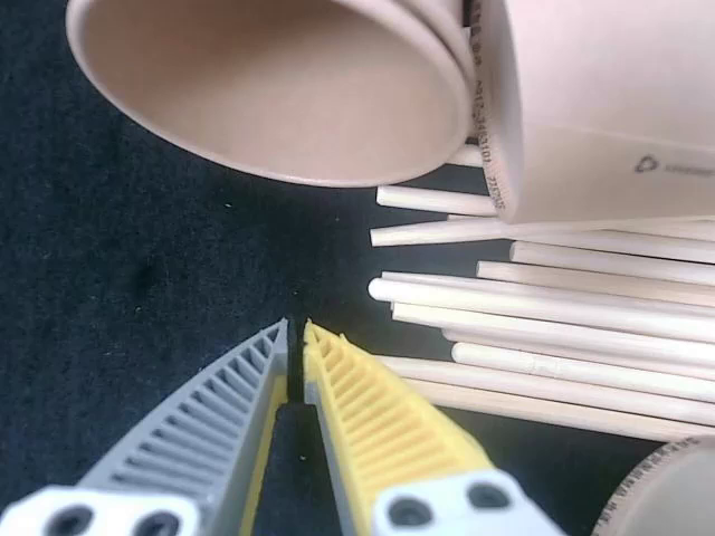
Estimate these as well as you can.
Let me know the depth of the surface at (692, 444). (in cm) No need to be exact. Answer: The depth of the surface at (692, 444) is 13 cm.
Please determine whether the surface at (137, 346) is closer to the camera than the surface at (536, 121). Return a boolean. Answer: false
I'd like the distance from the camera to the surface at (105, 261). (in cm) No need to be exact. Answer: The camera depth at the surface at (105, 261) is 14 cm.
